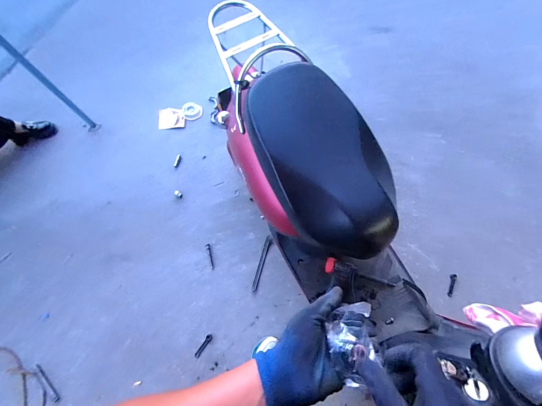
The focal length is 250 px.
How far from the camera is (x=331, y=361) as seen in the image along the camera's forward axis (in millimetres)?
308

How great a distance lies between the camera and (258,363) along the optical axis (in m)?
0.288

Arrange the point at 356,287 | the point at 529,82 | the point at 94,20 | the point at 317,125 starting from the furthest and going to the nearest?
the point at 529,82 → the point at 94,20 → the point at 356,287 → the point at 317,125

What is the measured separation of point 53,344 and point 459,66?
2.422 m

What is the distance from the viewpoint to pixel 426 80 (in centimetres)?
144.4

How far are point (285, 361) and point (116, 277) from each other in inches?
46.51

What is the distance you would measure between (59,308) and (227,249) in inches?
28.72

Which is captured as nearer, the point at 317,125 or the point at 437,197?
the point at 317,125

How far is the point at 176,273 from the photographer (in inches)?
46.79

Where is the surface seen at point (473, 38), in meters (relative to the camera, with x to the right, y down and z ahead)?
(1.155, -0.942, 1.457)

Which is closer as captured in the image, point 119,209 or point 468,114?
point 119,209

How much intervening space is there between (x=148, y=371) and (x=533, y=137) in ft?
7.139

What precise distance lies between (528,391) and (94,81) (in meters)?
1.697

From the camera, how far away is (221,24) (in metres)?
0.701

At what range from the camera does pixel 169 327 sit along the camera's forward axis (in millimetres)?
1103

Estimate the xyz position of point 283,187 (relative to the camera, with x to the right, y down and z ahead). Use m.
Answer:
(0.032, -0.041, 0.663)

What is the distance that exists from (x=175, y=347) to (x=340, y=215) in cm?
92.1

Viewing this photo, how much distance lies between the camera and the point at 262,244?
125.9cm

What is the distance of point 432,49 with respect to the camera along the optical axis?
145.6 centimetres

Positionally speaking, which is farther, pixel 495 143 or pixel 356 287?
pixel 495 143

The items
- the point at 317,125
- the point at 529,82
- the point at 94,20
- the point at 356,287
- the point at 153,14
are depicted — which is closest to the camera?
the point at 317,125

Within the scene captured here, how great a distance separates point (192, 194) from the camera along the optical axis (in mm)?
1340

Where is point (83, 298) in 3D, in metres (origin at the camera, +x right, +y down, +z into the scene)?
(-0.830, 0.422, 1.126)
